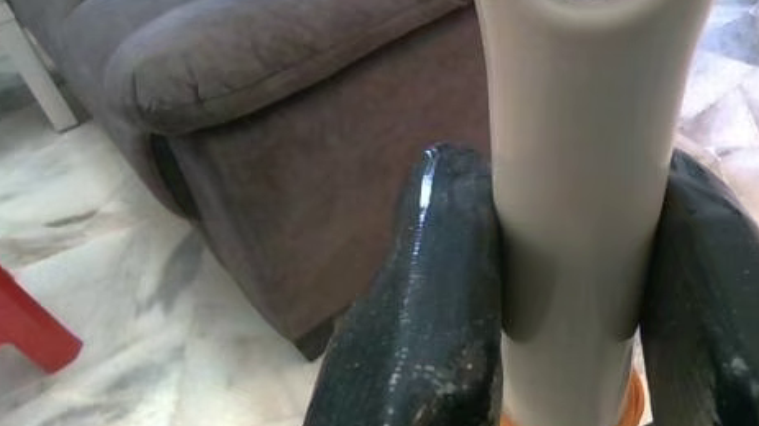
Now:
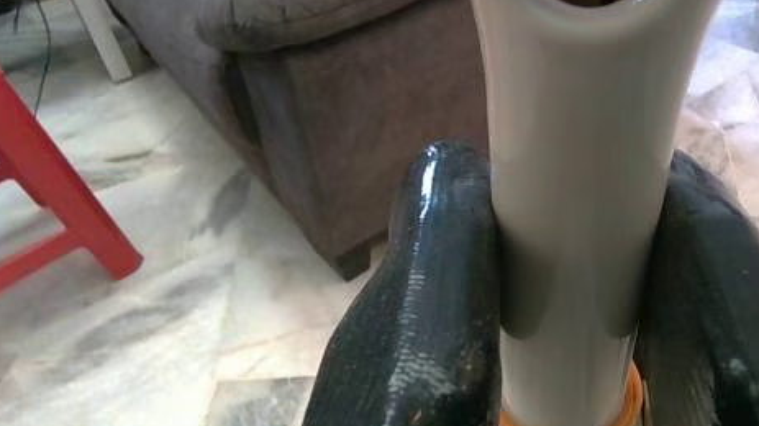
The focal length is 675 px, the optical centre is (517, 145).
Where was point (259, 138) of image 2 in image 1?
[199, 214]
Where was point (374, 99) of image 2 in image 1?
[320, 171]
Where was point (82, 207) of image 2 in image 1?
[4, 299]
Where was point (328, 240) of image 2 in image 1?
[283, 324]
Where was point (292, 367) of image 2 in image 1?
out of view
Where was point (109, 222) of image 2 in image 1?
[37, 310]
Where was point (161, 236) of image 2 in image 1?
[103, 316]
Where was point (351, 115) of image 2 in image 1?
[294, 193]
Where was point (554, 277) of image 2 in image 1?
on the gripper
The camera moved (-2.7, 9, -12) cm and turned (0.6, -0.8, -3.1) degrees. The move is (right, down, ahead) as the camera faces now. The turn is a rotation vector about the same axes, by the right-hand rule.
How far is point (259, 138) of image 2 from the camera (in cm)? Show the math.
Same point in image 1: (199, 214)
Lens distortion: small
Corrected for the turn = (199, 214) rotated by (-0.6, 0.8, 3.1) degrees = (207, 204)
Shift in y = 204 − 138 = 66 px
Pixels from centre = 204 − 145 = 59 px
Depth = (focal length × move down − pixels from centre × move ahead) / shift = (675 × 9 − 59 × (-12)) / 66 = (6075 − (-708)) / 66 = 6783 / 66 = 102.8 cm
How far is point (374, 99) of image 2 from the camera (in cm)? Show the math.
Same point in image 1: (320, 171)
Lens distortion: small
Corrected for the turn = (320, 171) rotated by (-0.6, 0.8, 3.1) degrees = (329, 168)
Shift in y = 168 − 99 = 69 px
Pixels from centre = 168 − 145 = 23 px
Depth = (focal length × move down − pixels from centre × move ahead) / shift = (675 × 9 − 23 × (-12)) / 69 = (6075 − (-276)) / 69 = 6351 / 69 = 92.0 cm
